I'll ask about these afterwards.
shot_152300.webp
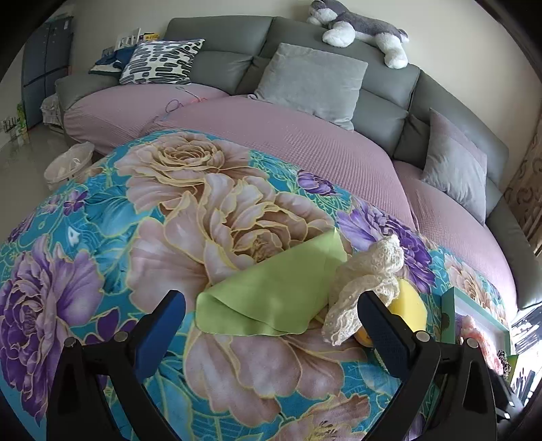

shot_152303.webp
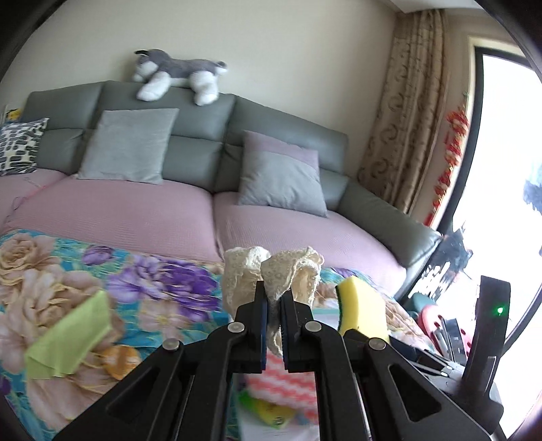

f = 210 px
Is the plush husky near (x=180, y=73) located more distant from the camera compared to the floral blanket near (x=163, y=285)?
yes
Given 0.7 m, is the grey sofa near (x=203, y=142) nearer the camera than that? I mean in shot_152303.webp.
no
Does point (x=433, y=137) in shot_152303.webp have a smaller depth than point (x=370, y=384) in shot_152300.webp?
no
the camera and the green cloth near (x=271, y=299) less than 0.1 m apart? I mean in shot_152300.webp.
no
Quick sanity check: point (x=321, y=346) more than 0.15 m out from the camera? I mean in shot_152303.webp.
no
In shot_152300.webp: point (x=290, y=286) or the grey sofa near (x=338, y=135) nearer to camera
point (x=290, y=286)
